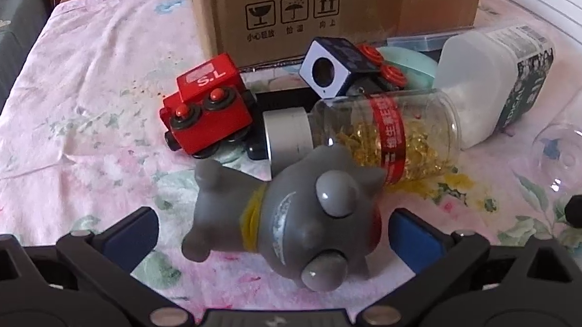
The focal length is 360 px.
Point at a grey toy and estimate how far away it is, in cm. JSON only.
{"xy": [294, 217], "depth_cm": 11.8}
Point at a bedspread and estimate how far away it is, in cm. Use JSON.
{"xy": [86, 91], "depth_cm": 25.2}
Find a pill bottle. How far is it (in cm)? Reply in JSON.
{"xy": [377, 134], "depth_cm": 15.2}
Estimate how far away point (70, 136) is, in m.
0.214
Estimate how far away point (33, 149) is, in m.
0.206
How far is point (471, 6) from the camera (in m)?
0.285
